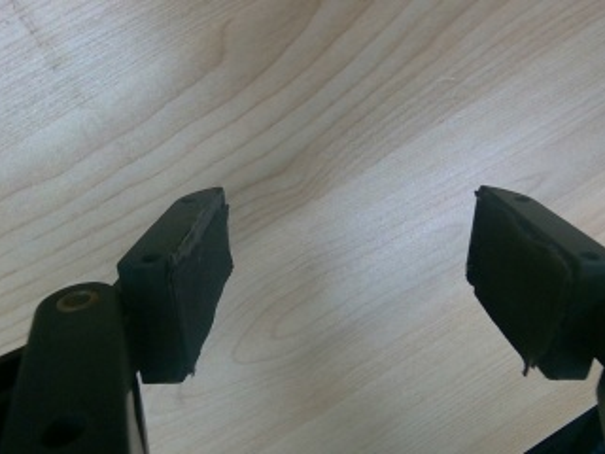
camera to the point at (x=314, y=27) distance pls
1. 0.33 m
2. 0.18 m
2.
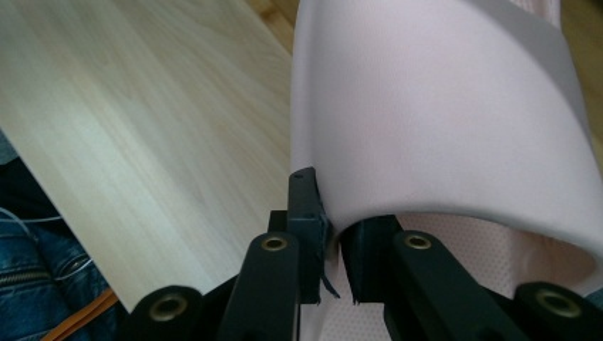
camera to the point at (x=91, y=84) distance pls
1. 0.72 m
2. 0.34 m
2.
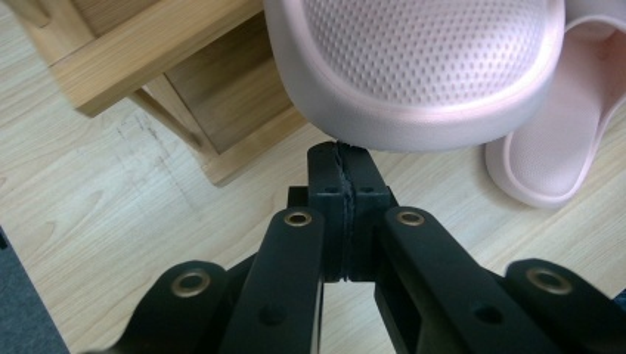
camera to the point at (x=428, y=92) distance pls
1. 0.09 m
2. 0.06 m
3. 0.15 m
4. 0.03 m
1.
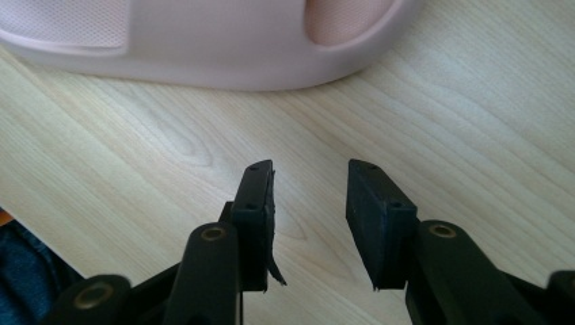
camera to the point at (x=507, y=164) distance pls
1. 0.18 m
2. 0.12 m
1.
